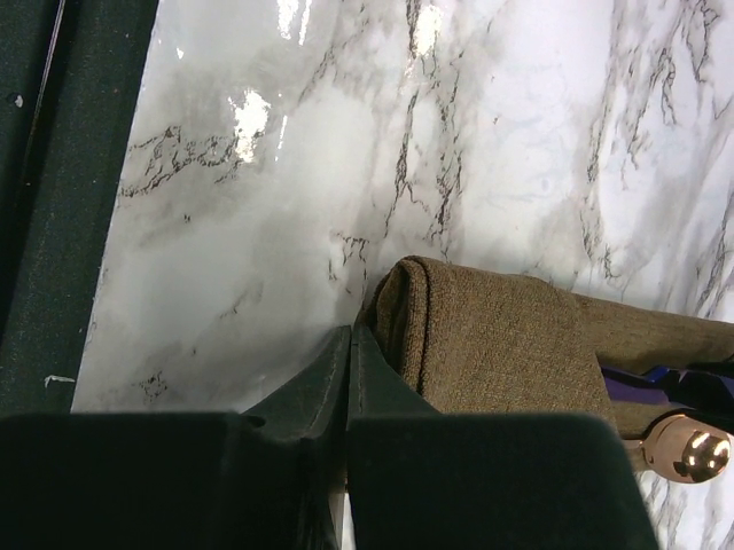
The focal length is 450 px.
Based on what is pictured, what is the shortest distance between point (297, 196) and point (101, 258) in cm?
5.5

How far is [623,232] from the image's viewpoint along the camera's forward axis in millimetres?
213

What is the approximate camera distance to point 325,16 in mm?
127

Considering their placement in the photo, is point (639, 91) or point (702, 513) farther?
point (702, 513)

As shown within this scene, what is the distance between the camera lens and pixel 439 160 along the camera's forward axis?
0.512 feet

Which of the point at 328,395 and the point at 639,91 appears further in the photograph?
the point at 639,91

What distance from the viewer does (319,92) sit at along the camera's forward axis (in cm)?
13.1

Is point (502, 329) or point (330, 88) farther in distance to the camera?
point (502, 329)

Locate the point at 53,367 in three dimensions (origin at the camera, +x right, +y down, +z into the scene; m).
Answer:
(-0.083, 0.023, 0.116)

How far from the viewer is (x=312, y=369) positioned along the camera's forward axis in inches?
4.15

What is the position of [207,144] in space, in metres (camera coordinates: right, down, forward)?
(-0.044, -0.036, 0.120)

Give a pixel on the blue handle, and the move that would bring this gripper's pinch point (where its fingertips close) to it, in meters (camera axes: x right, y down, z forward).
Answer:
(660, 376), offset (0.141, 0.027, 0.058)

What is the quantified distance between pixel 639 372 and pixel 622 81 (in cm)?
13.2

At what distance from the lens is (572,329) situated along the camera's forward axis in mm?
174

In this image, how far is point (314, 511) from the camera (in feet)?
0.204

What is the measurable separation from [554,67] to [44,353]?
0.192 metres

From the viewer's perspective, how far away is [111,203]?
0.114m

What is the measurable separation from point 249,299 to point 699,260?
0.252 m
